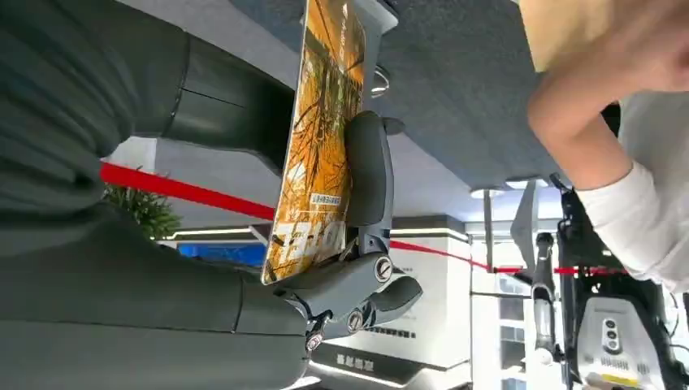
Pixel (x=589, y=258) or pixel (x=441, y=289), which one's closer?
pixel (x=589, y=258)
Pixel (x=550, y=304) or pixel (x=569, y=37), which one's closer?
pixel (x=569, y=37)
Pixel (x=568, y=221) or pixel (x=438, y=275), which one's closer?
pixel (x=568, y=221)
